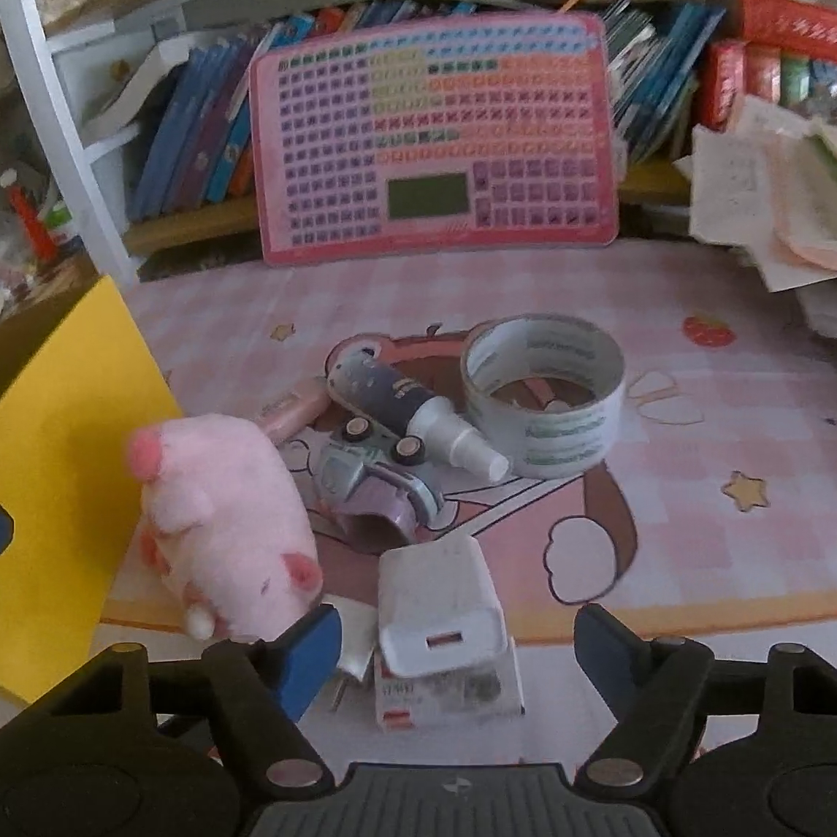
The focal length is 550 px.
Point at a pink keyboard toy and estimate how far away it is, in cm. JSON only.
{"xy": [433, 131], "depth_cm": 38.6}
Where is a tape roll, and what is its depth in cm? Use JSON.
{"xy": [551, 445], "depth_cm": 25.0}
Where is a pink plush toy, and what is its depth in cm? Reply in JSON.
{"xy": [226, 537], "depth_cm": 19.2}
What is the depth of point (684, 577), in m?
0.226
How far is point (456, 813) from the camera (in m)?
0.048
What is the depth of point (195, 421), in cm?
20.9
